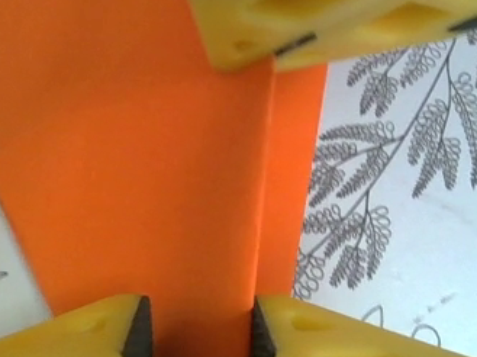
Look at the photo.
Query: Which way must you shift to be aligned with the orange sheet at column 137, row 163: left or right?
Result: left
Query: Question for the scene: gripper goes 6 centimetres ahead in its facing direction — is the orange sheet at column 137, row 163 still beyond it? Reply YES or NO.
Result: NO
